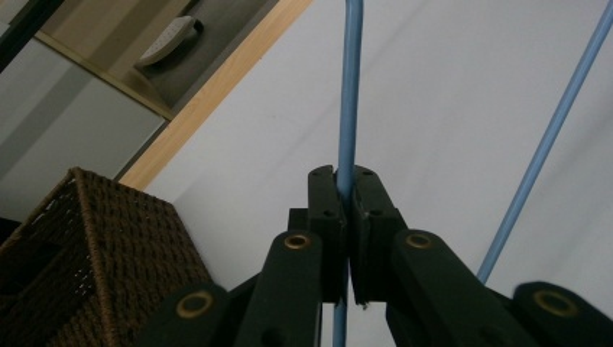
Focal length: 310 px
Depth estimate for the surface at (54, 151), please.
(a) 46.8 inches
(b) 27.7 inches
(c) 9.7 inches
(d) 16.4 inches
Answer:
(a)
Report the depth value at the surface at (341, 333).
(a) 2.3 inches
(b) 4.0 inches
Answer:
(b)
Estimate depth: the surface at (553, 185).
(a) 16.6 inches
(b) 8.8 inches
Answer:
(b)
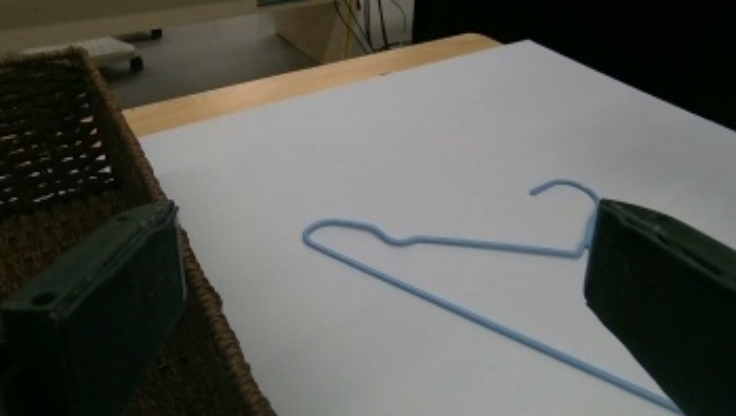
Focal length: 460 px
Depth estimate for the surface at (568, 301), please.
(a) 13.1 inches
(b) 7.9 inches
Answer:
(a)
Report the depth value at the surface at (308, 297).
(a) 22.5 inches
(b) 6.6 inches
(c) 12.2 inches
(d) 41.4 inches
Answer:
(c)
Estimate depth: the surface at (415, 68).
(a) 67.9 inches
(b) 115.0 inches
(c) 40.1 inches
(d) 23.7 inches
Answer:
(d)
